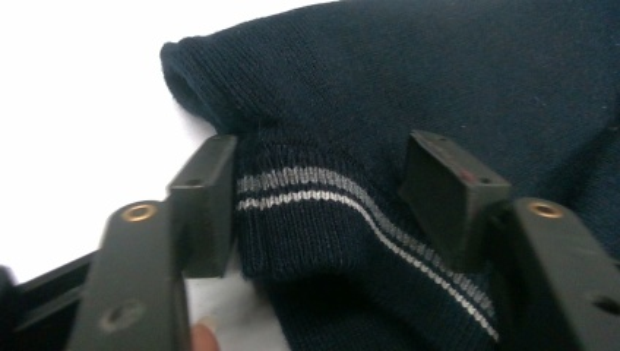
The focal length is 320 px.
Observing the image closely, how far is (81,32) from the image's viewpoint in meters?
0.13

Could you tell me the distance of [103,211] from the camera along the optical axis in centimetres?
11.5

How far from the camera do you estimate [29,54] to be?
0.403ft

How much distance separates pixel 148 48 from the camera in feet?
0.44

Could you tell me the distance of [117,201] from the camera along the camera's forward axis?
11.7 cm

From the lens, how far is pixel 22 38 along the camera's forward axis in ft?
0.41

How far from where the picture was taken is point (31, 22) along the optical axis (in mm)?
126

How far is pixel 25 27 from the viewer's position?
0.12 meters
